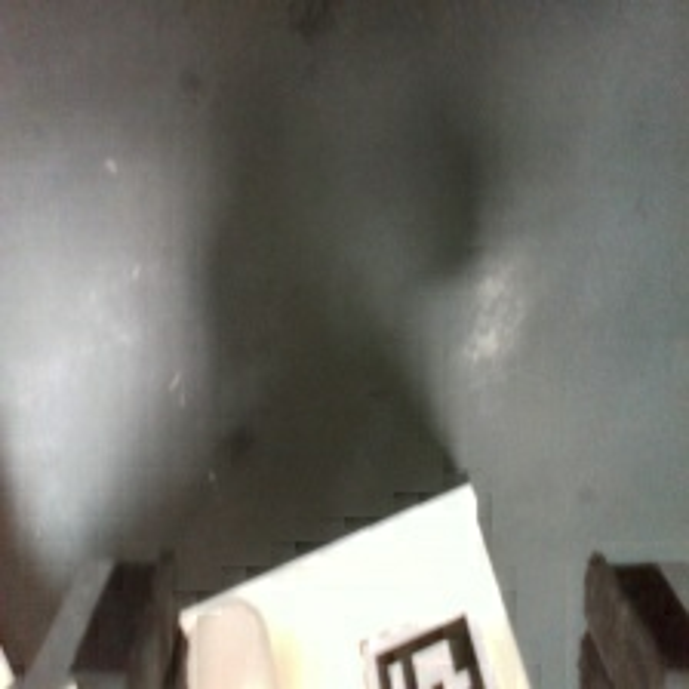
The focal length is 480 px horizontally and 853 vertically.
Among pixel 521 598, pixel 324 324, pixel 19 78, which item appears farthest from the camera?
pixel 521 598

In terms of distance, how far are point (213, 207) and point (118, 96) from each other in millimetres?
19

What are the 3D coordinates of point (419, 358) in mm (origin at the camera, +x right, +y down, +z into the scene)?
(16, 2, 108)

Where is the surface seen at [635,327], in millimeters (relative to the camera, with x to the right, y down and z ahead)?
(67, -2, 115)

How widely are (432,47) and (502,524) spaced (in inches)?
2.82

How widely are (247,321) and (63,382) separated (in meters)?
0.04

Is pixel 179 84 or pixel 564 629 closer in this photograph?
pixel 179 84

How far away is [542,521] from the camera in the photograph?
127 millimetres

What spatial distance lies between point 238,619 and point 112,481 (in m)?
0.03

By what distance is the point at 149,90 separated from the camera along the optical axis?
0.09 m

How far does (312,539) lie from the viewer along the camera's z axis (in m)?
0.12

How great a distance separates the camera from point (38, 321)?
0.305 ft

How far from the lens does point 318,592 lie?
0.399 ft

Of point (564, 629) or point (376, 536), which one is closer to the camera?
point (376, 536)

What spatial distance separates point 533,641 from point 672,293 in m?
0.07

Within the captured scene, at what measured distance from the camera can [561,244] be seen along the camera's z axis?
0.346 ft

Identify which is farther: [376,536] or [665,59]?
[376,536]

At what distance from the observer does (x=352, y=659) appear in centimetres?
12.9

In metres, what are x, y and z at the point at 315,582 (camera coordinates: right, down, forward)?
(-0.008, 0.034, 0.121)

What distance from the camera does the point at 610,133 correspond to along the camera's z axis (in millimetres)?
100

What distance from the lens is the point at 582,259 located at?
4.23 inches

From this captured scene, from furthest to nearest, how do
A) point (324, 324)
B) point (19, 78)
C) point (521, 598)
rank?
1. point (521, 598)
2. point (324, 324)
3. point (19, 78)
